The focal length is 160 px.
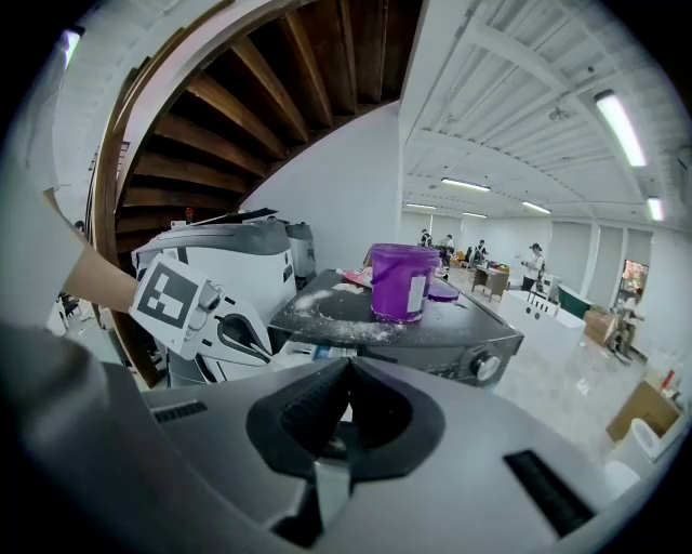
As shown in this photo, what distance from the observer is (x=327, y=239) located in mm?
1687

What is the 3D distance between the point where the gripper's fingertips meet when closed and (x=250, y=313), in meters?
0.173

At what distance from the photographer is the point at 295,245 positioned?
3.846ft

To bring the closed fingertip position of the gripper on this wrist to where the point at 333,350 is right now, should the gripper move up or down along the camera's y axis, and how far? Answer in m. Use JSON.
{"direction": "down", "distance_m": 0.089}

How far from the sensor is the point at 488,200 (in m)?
3.782

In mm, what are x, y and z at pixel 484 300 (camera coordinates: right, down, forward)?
(3299, 554, 3308)

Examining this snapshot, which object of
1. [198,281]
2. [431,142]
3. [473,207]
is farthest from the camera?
[473,207]

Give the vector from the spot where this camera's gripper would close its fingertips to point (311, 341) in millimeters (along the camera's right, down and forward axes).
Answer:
(-68, 72, 197)

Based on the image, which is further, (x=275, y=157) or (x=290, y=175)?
(x=290, y=175)

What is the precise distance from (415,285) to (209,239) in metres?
0.597

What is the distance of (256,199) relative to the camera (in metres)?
1.534

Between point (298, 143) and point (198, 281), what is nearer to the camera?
point (198, 281)

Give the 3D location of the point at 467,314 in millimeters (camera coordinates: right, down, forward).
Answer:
(327, 102, 392)

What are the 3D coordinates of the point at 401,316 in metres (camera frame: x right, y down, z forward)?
(0.118, 0.089, 0.358)

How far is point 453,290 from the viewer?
557 mm

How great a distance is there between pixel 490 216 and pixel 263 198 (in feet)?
19.878

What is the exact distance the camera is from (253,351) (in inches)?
7.99

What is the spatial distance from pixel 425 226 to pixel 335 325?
5294mm

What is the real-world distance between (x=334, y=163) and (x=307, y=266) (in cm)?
106.3

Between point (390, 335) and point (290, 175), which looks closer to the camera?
point (390, 335)

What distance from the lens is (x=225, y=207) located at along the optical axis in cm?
144.9

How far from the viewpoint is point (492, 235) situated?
410.9 cm

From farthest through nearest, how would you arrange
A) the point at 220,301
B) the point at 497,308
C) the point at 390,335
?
the point at 497,308
the point at 390,335
the point at 220,301

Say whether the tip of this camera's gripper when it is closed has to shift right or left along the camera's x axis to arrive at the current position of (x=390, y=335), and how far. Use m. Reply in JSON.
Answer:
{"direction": "right", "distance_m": 0.087}

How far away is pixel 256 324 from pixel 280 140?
176.0 cm

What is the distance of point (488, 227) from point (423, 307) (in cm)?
598.0

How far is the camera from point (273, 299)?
564mm
